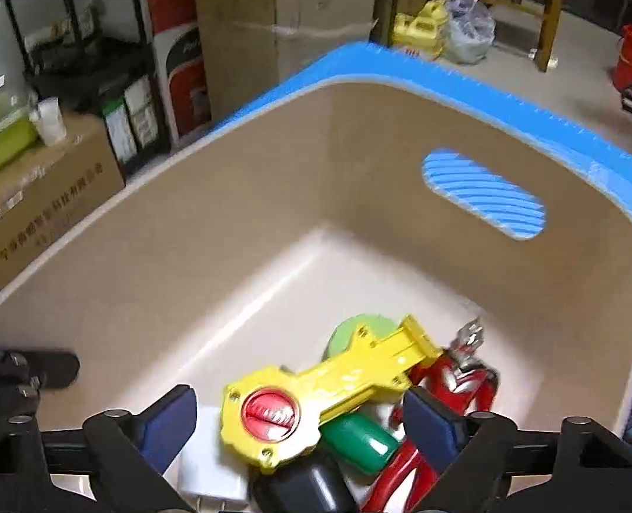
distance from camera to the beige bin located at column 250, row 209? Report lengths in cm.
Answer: 24.6 centimeters
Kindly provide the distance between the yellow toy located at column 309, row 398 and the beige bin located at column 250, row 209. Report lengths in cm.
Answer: 11.0 centimeters
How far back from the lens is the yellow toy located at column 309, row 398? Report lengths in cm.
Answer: 19.3 centimeters
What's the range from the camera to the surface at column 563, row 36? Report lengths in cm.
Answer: 196.5 centimeters
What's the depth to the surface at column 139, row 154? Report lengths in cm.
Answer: 105.2 centimeters
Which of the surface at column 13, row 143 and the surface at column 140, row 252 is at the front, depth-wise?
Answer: The surface at column 140, row 252
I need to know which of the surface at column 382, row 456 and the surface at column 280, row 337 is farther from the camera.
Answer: The surface at column 280, row 337
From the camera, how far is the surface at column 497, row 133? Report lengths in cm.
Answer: 22.0 centimeters
